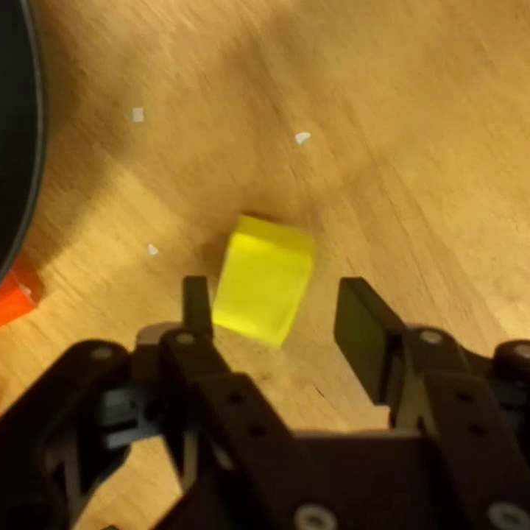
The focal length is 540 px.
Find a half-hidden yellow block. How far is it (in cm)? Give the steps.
Position in the image: (269, 256)
Opposite edges: (244, 334), (281, 225)
Apparent size = √((281 − 244)² + (334 − 225)²) = 115 px
Real size ≈ 3.9 cm
Distance = focal length × real size / apparent size = 540 × 3.9 / 115 = 18.3 cm
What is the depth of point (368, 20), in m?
0.18
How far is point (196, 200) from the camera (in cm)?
20.2
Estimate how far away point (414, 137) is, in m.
0.20
